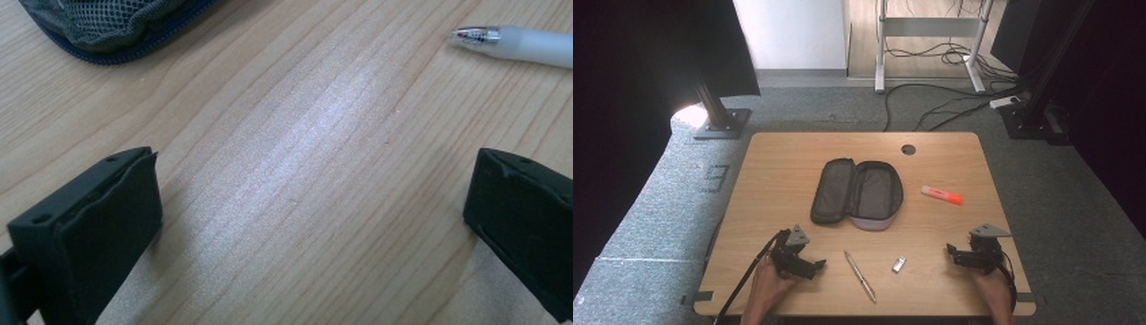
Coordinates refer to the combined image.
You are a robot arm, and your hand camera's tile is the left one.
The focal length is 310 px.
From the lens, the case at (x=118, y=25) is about 4.5 inches away.
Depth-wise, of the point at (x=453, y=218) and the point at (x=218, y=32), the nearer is the point at (x=453, y=218).
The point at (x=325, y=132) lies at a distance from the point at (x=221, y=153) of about 1.4 inches.
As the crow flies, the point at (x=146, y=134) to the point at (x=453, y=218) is 4.1 inches.
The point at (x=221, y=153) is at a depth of 4.1 inches.
